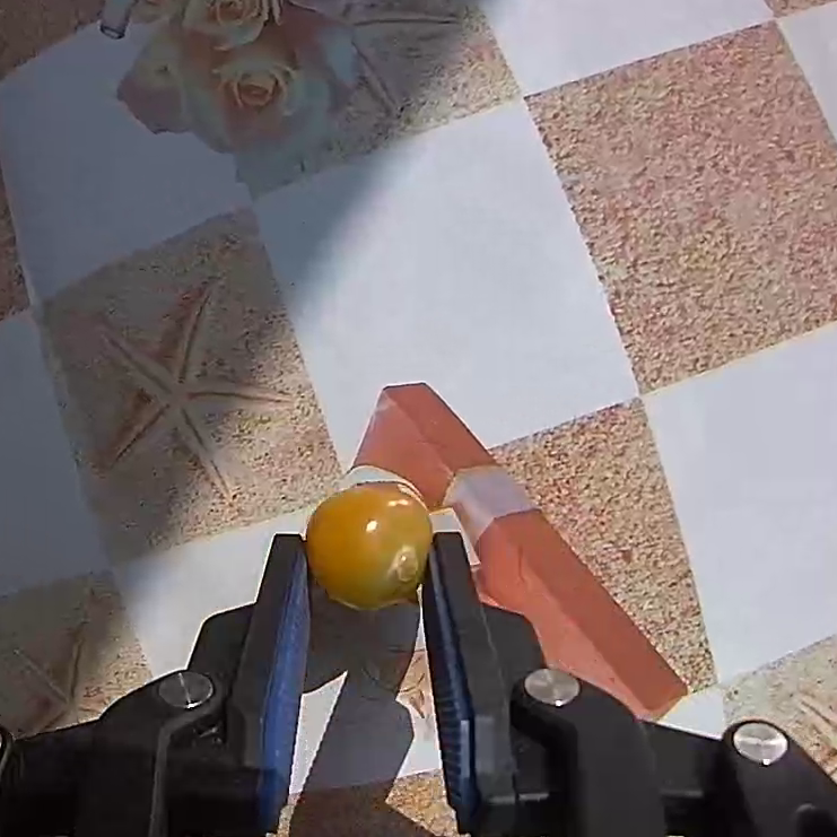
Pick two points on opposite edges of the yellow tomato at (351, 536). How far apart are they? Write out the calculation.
Real span ≈ 2.0 cm
Edges: (306, 526), (427, 554)
Apparent span = √((427 - 306)² + (554 - 526)²) = 124 px
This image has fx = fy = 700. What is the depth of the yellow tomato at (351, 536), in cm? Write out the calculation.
Distance from the camera = focal length · real span / apparent span = 700 · 2.0 / 124 = 11.3 cm
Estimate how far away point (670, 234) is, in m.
0.129
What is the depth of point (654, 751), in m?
0.064
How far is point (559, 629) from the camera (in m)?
0.134
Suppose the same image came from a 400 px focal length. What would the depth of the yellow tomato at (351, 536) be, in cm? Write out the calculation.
Distance from the camera = focal length · real span / apparent span = 400 · 2.0 / 124 = 6.5 cm
